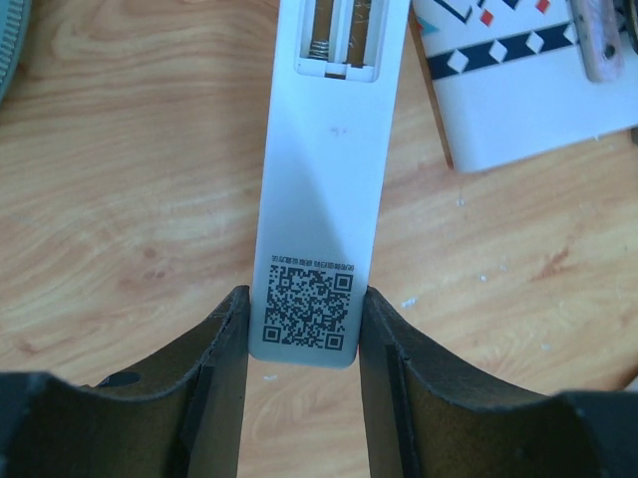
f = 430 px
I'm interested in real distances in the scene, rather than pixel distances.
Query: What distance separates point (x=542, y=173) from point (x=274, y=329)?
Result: 14.9 centimeters.
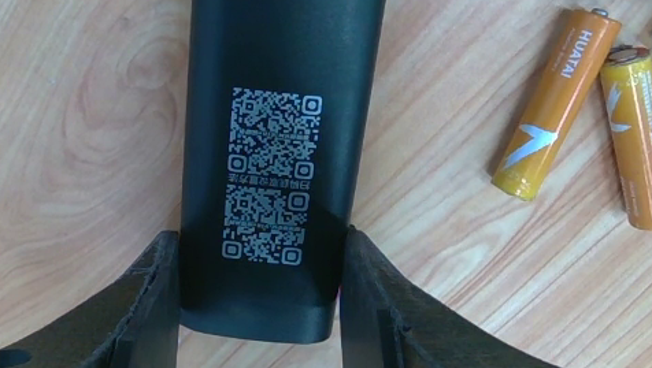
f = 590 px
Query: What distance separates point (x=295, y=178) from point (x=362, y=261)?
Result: 2.2 centimeters.
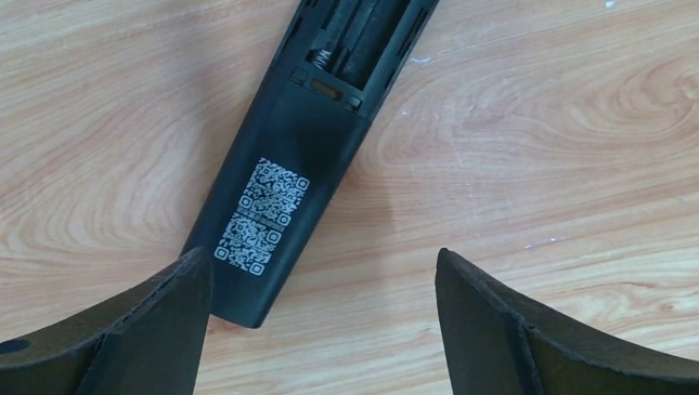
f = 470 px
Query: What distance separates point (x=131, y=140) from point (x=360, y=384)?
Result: 13.8 centimeters.
